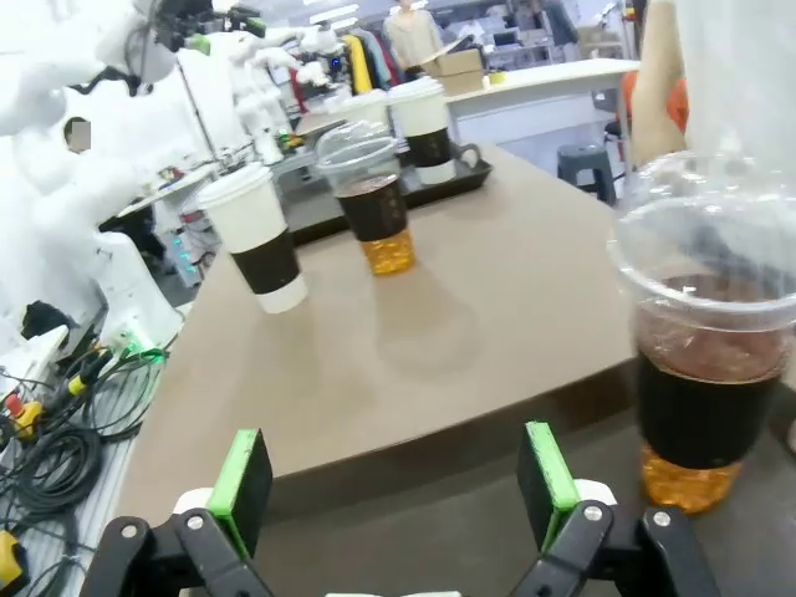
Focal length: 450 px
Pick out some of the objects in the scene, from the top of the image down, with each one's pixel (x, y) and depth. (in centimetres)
1. white mannequin: [413, 35], 387.4 cm
2. cardboard box: [458, 72], 168.2 cm
3. yellow jacket: [362, 83], 372.7 cm
4. white paper cup: [419, 110], 67.2 cm
5. gray stool: [571, 159], 219.4 cm
6. clear plastic cup: [360, 162], 43.4 cm
7. black tray: [472, 171], 75.7 cm
8. white paper cup: [243, 207], 45.1 cm
9. clear plastic cup: [703, 249], 12.4 cm

